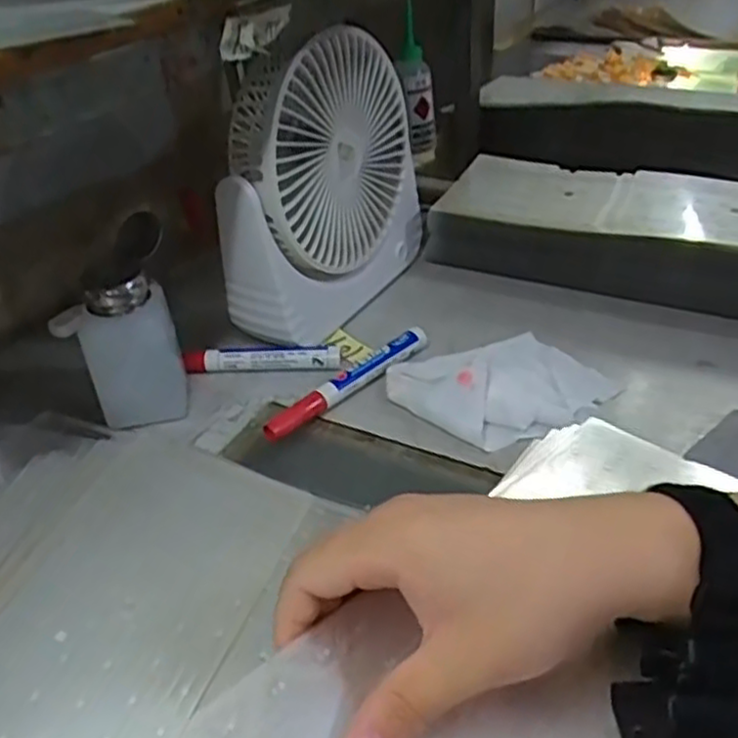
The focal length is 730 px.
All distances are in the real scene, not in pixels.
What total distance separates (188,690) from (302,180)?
0.319 metres

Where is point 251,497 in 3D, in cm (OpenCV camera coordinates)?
(-6.6, 7.2, 41.1)

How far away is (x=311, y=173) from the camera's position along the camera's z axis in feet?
1.630

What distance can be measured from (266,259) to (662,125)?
43.1 centimetres

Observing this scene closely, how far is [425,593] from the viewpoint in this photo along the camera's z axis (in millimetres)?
266

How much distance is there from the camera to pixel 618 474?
0.386m

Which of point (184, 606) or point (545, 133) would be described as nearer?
point (184, 606)

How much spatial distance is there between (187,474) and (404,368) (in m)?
0.169

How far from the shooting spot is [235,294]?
523 mm

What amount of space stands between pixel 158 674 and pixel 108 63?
0.869ft

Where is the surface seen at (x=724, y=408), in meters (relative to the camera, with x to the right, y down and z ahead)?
(0.226, 0.025, 0.462)

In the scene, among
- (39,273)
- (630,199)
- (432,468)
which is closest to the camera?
(432,468)

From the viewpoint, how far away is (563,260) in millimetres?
583

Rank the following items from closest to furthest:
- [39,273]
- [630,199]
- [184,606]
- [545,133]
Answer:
[184,606]
[630,199]
[39,273]
[545,133]

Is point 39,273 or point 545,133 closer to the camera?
point 39,273

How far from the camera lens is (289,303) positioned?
1.686 ft

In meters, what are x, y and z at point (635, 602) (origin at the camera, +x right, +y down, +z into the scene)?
(0.095, 0.084, 0.260)

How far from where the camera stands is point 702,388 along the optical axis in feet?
1.582

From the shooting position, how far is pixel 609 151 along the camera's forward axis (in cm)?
73.9

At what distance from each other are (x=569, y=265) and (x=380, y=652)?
38.1 centimetres

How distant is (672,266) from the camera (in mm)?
544

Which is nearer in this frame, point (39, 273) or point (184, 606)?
point (184, 606)

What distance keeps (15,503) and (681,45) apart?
1.603m
